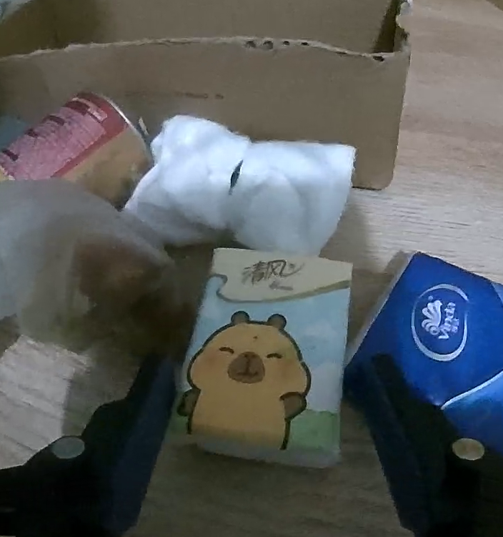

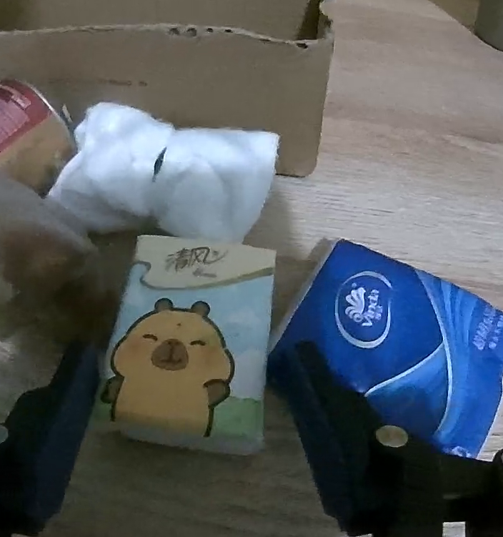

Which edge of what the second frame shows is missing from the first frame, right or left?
right
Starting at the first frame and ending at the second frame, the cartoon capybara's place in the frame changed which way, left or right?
left
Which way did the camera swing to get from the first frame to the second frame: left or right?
right
